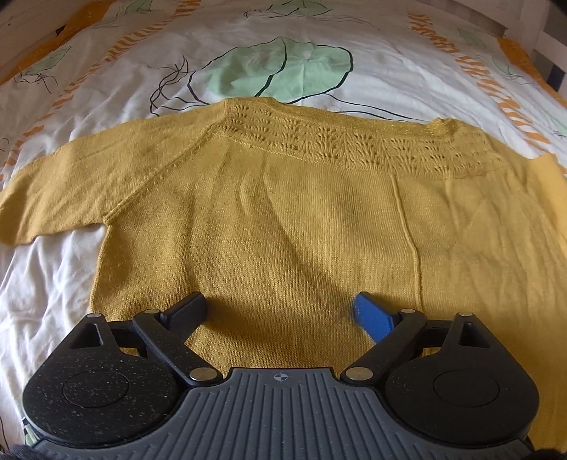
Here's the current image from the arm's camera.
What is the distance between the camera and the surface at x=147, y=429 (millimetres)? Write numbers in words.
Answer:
thirty-eight millimetres
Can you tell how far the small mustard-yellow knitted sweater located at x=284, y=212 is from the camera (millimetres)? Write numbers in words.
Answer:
one hundred sixty-nine millimetres
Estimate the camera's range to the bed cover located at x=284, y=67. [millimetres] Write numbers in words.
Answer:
three hundred fifteen millimetres
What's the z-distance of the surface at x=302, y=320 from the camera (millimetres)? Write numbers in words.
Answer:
one hundred thirty-one millimetres
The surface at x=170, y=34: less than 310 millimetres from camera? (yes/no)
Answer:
no
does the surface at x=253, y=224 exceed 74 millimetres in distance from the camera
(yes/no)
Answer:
yes
